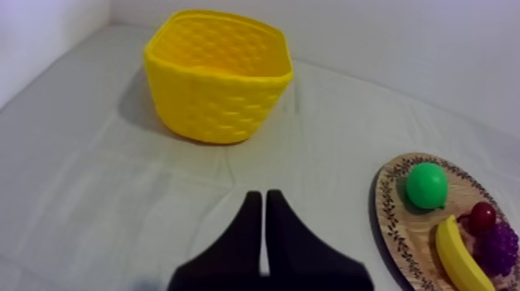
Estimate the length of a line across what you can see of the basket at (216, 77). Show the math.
Actual span: about 17.6 cm
Opposite edges: (144, 66), (285, 88)
Apparent span = sqrt((285 - 144)^2 + (88 - 66)^2) = 143 px
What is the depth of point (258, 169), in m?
0.400
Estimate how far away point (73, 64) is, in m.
0.485
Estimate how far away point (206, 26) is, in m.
0.492
